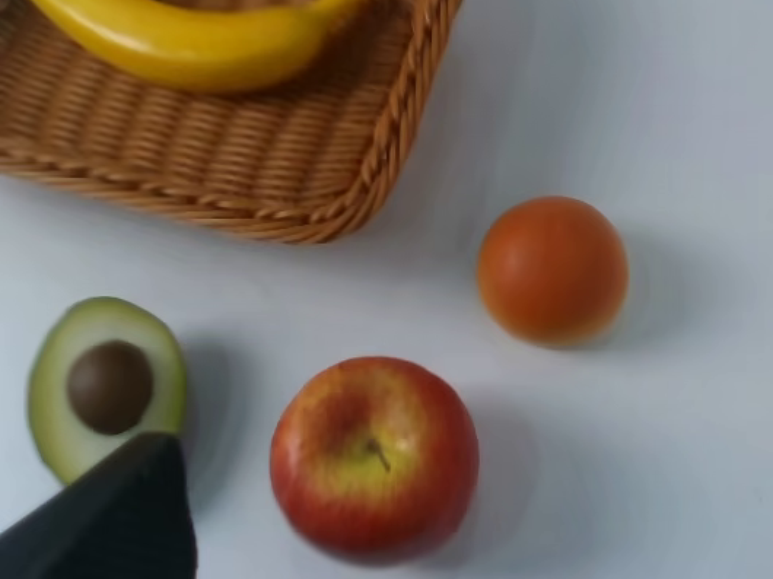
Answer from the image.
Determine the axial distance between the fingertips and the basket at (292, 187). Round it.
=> 30 cm
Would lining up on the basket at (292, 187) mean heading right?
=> no
